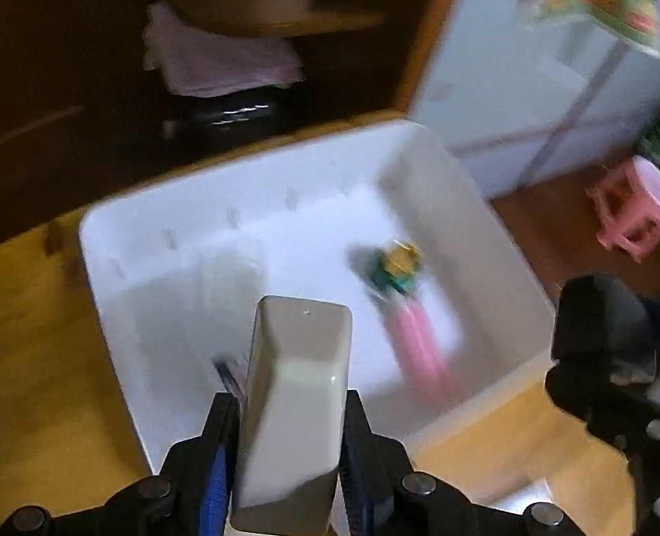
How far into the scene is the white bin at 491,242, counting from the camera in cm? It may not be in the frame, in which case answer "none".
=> 35.5 cm
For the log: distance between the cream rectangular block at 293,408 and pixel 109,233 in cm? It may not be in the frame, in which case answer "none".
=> 27.1 cm
